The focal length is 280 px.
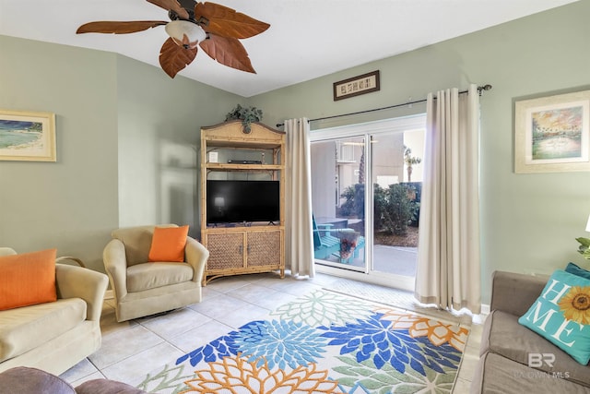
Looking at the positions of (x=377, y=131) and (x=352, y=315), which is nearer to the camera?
(x=352, y=315)

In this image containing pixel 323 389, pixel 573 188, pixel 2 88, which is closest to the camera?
pixel 323 389

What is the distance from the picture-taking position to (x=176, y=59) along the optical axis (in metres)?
2.01

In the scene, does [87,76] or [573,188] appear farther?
[87,76]

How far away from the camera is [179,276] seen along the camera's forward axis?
9.01 ft

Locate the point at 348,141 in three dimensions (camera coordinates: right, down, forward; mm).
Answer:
(727, -745, 3805)

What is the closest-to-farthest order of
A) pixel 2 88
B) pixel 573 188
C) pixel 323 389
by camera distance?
pixel 323 389, pixel 573 188, pixel 2 88

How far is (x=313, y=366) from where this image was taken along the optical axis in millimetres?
1949

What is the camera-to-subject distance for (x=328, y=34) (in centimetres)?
276

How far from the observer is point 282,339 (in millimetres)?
2303

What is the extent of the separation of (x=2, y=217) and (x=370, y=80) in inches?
161

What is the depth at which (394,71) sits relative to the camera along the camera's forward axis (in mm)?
3207

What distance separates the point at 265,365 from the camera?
1.96 metres

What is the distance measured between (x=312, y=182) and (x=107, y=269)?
2674mm

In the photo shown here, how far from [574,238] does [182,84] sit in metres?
4.48

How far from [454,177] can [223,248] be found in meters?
2.73

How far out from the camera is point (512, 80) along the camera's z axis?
253 centimetres

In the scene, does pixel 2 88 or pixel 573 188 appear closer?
pixel 573 188

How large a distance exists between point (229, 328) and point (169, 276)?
2.51ft

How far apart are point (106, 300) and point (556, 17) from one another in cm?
507

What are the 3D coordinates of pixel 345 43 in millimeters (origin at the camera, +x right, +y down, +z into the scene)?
(523, -1594, 2941)

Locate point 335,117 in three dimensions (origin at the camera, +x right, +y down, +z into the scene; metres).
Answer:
(0.52, -1.03, 3.69)

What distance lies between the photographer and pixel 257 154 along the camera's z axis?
177 inches
